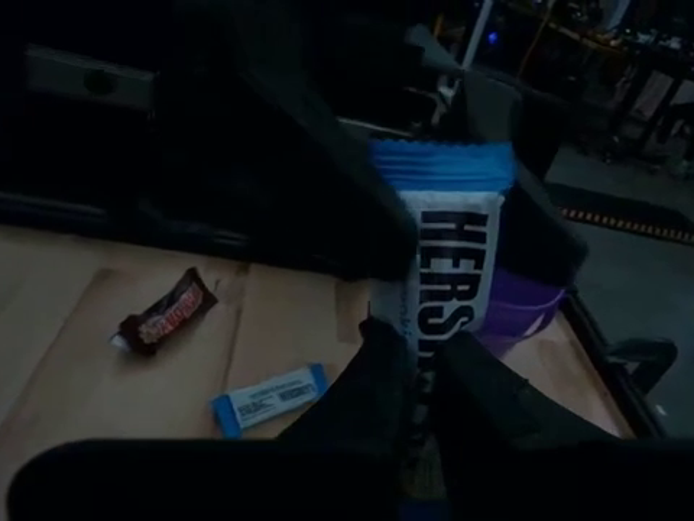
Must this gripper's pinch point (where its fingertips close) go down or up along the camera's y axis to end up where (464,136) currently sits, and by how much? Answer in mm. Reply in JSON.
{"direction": "up", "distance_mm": 55}

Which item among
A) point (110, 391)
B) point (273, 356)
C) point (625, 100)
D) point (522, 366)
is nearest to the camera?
point (110, 391)

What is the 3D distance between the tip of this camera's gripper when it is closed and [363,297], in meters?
0.405

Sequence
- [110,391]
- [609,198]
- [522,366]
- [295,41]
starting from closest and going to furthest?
1. [295,41]
2. [110,391]
3. [522,366]
4. [609,198]

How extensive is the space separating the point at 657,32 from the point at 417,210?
547.2 cm

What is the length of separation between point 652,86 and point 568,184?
1.939 meters

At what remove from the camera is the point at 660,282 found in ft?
8.476

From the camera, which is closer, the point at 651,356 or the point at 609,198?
the point at 651,356

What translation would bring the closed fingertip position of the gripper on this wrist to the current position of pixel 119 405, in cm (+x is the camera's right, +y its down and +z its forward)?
(-18.4, 8.7, 24.3)

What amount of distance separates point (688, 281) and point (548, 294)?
9.639 ft

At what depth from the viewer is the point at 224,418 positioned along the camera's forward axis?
35.4 centimetres

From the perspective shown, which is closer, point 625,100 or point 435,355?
point 435,355

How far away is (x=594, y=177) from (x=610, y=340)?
3814mm

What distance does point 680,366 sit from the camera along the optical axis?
6.527 ft

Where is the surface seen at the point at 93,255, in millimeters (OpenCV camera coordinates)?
(-248, -5, 470)

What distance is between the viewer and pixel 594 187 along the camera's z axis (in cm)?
361.1

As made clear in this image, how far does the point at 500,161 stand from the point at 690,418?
2202 millimetres

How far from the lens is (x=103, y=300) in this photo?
42.8 cm

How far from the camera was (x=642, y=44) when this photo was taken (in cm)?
421.8

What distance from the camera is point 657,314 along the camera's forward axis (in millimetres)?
2302

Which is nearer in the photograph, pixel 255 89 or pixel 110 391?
pixel 255 89

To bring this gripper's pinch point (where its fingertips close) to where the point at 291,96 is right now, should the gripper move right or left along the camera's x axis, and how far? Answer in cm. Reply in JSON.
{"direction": "left", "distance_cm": 2.9}

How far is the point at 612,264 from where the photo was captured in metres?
2.624

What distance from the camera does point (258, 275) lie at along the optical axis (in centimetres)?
50.1

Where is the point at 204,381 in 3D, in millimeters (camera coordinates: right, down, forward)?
(-115, 98, 384)

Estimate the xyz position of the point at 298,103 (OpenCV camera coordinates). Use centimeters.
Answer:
(-1.0, -3.4, 10.3)

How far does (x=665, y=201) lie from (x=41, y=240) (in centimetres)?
438.3
